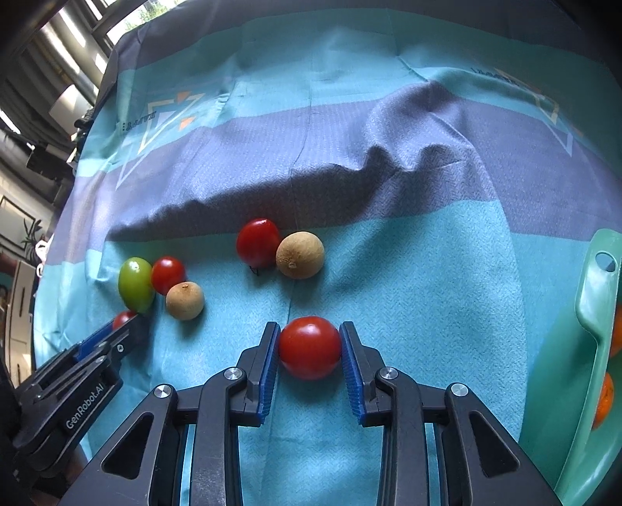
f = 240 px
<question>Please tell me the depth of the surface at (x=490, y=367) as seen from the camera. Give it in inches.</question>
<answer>About 3.0 inches.</answer>
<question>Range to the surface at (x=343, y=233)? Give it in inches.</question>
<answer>About 5.5 inches.</answer>
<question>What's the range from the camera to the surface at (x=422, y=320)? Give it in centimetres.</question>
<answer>About 11.1 centimetres.</answer>
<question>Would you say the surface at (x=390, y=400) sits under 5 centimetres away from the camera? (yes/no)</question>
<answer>No.</answer>
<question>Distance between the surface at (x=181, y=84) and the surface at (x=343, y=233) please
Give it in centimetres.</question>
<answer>About 41.2 centimetres.</answer>
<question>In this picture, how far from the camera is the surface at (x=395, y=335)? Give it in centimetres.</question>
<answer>About 11.6 centimetres.</answer>
